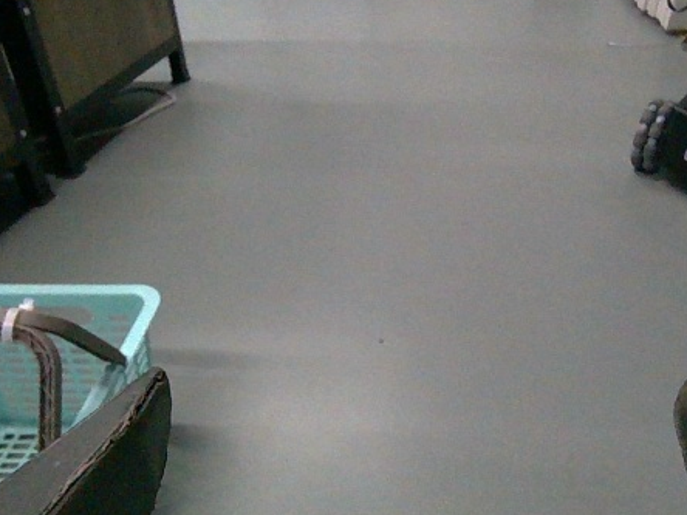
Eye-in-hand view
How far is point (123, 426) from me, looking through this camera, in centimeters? ~8.4 cm
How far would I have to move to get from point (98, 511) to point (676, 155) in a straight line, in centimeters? ~129.6 cm
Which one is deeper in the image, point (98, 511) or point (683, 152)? Point (683, 152)
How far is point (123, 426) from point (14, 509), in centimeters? ~1.7 cm
